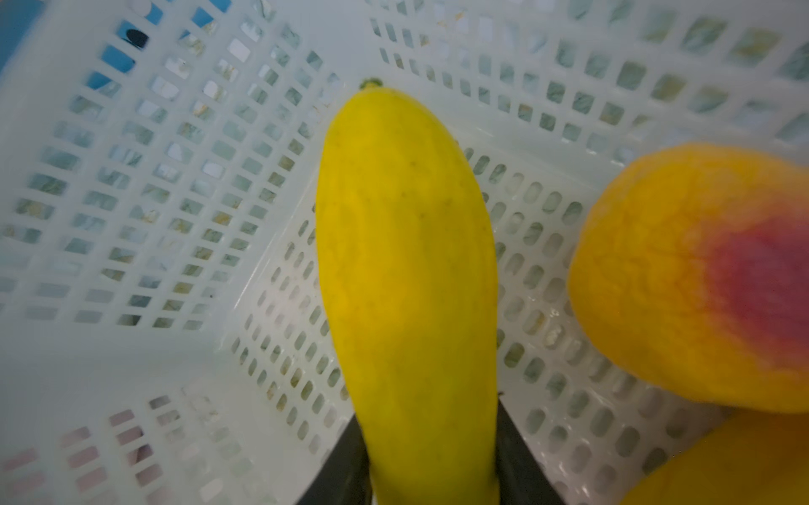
Your fingertips get to the long yellow fruit at column 407, row 262 if you move the hand 0cm to the left, 6cm up and 1cm back.
